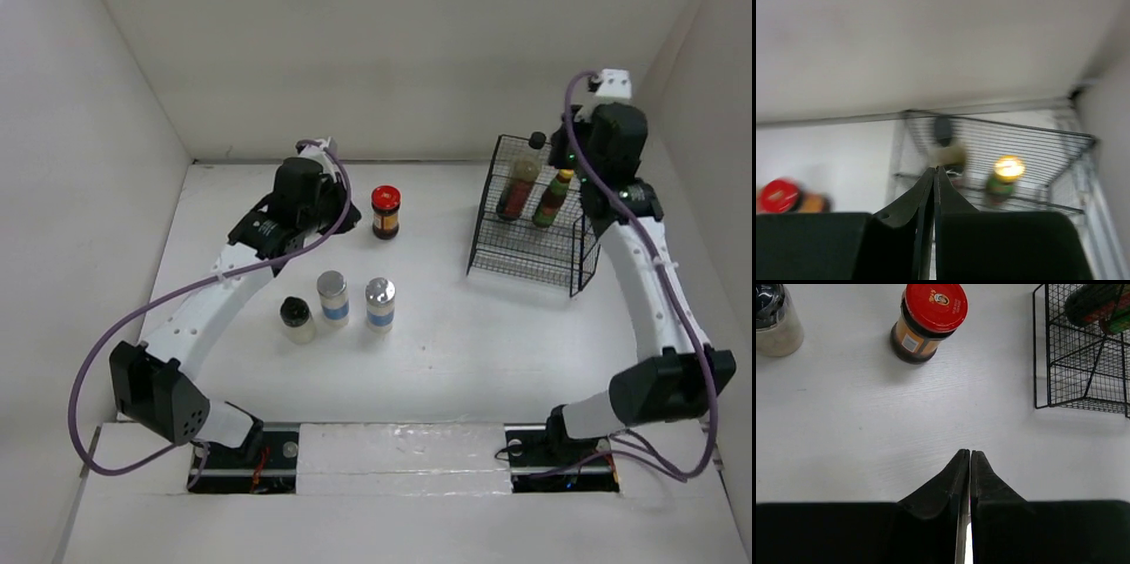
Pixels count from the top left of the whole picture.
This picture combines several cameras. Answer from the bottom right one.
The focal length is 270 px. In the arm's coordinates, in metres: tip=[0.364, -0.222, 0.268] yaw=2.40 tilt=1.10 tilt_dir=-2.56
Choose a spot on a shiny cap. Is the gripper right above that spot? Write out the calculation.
Shiny cap: pixel (773, 317)
Where the gripper would land: (897, 462)
Error right in the image ≈ -0.131 m
Error up in the image ≈ 0.130 m
Image right, in the arm's axes = (cos(yaw), sin(yaw)) = (cos(2.40), sin(2.40)) = (-0.737, 0.675)
Image up, in the arm's axes = (-sin(yaw), cos(yaw)) = (-0.675, -0.737)
Move = error right × image right + error up × image up = -0.131 × (-0.737, 0.675) + 0.130 × (-0.675, -0.737) = (0.009, -0.184) m
Target = tip + move = (0.364, -0.222) + (0.009, -0.184) = (0.373, -0.406) m
Distance to move = √(0.009² + (-0.184)²) = 0.184 m
Lined up (within 0.02 m)? 0.184 ≥ 0.02, so no
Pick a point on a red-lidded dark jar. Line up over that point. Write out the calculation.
Red-lidded dark jar: pixel (929, 317)
Where the gripper would land: (897, 462)
Error right in the image ≈ 0.003 m
Error up in the image ≈ 0.143 m
Image right, in the arm's axes = (cos(yaw), sin(yaw)) = (cos(2.40), sin(2.40)) = (-0.737, 0.675)
Image up, in the arm's axes = (-sin(yaw), cos(yaw)) = (-0.675, -0.737)
Move = error right × image right + error up × image up = 0.003 × (-0.737, 0.675) + 0.143 × (-0.675, -0.737) = (-0.099, -0.103) m
Target = tip + move = (0.364, -0.222) + (-0.099, -0.103) = (0.265, -0.325) m
Distance to move = √((-0.099)² + (-0.103)²) = 0.143 m
Lined up already (within 0.02 m)? 0.143 ≥ 0.02, so no
